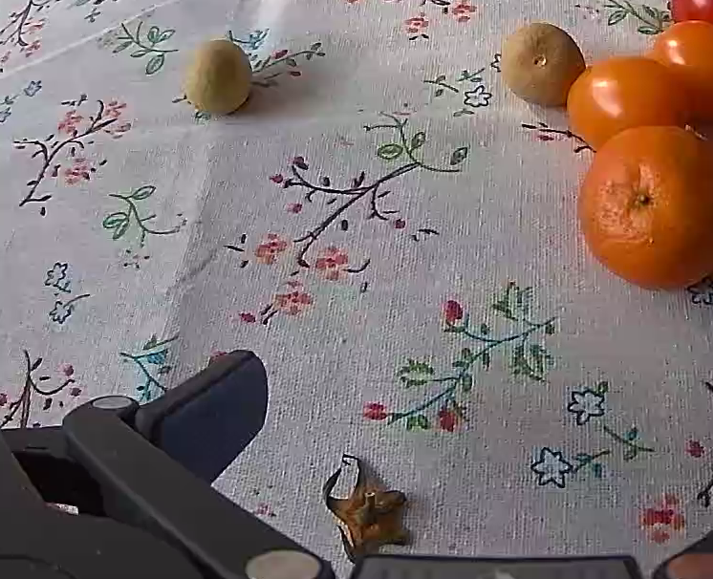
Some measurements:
- The spot at pixel (x=362, y=131): less than 50 centimeters from camera? True or false?
- true
- Please compare the dried star-shaped calyx and the spot at pixel (x=220, y=47) and say which is nearer to the camera. It may not be in the frame, in which case answer "unknown".
- the dried star-shaped calyx
- Between the spot at pixel (x=492, y=503) and the brown kiwi at pixel (x=541, y=62), which is further from where the shot was taken? It may not be in the frame, in which case answer "unknown".
- the brown kiwi at pixel (x=541, y=62)
- Which object, the spot at pixel (x=313, y=445) or the spot at pixel (x=165, y=99), has more distance to the camera?
- the spot at pixel (x=165, y=99)
